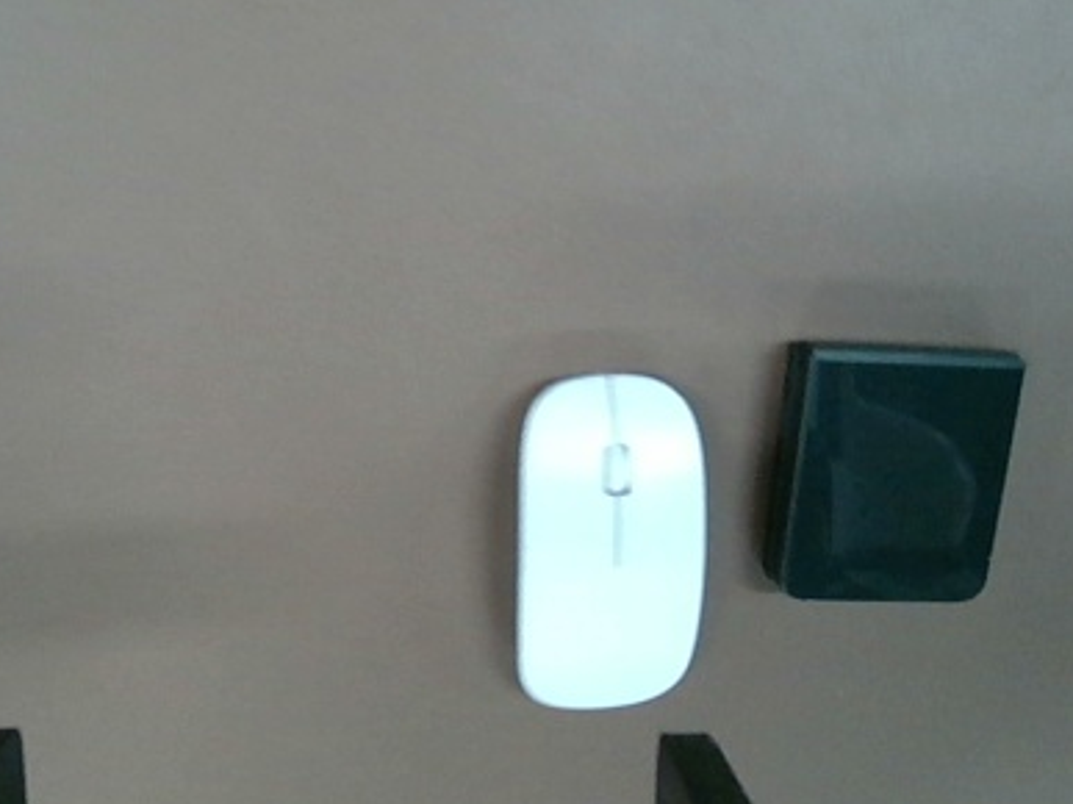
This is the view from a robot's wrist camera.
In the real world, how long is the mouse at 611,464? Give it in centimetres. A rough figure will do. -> about 11cm
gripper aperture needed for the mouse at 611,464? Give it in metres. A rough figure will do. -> about 0.06m
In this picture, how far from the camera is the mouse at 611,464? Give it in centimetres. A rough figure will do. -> about 33cm
